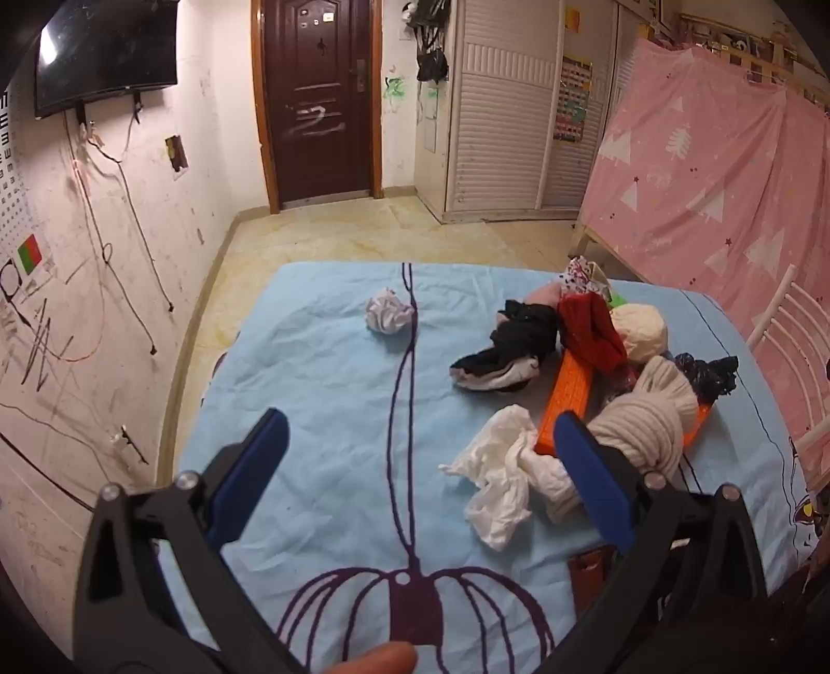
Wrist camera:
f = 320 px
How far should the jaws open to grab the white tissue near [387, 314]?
~3.2 cm
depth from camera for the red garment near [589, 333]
~18.0 cm
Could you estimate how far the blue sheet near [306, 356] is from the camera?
~22.7 cm
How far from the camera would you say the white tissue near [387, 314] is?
~23.5 cm
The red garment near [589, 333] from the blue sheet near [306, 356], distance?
~19.6 cm
